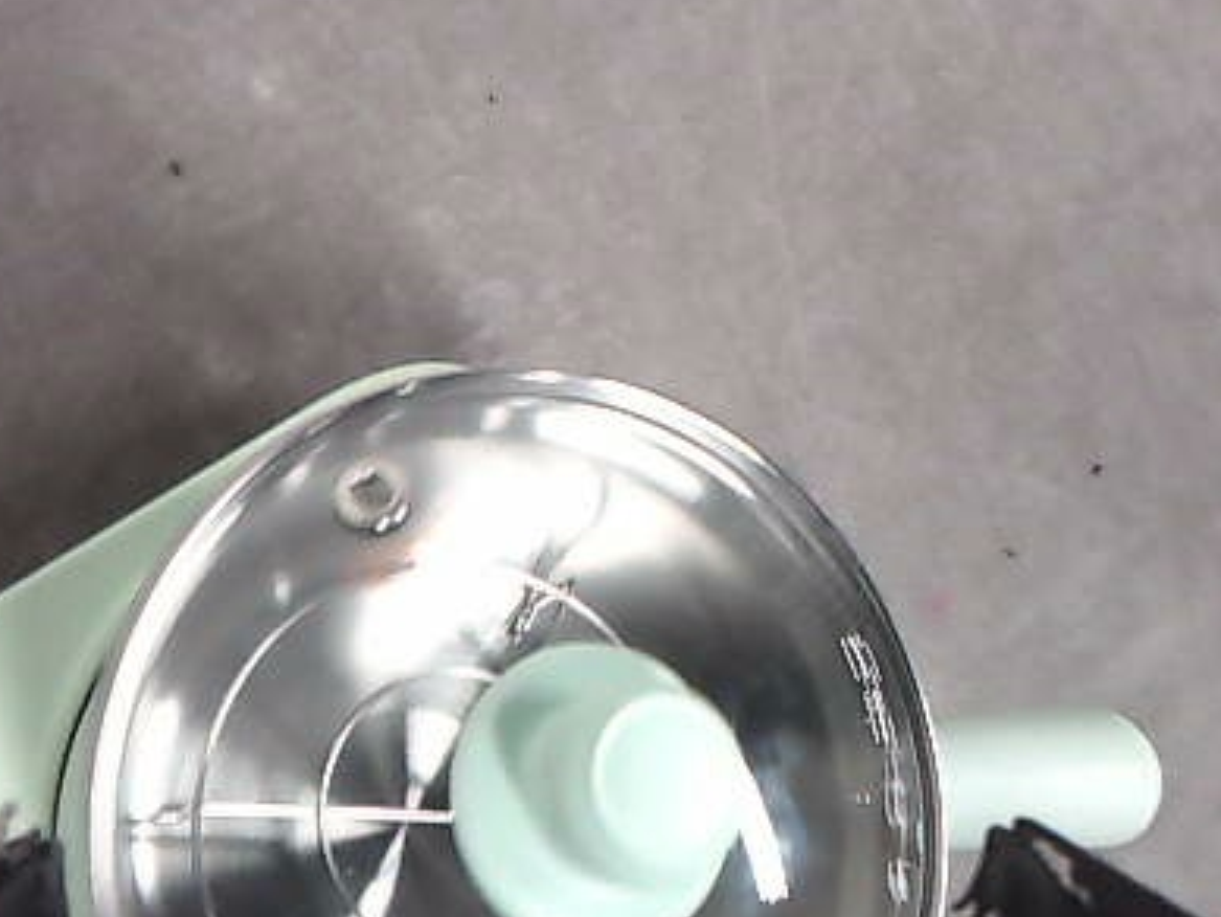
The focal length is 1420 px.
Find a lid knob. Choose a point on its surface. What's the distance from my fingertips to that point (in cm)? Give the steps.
Where the fingertips would meet: at (540, 871), depth: about 12.3 cm
Lid knob: at (601, 780), depth: about 20.7 cm
Forward = object depth - fingertip depth = 20.7 - 12.3 = 8.4 cm
Right of the fingertips: about 1.0 cm
Down from the fingertips: about 0.7 cm
Total distance = sqrt(forward^2 + right^2 + down^2) = sqrt(8.4^2 + 1.0^2 + 0.7^2) = 8.5 cm
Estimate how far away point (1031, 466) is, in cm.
49.2
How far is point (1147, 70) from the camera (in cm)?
56.0
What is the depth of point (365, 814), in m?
0.27
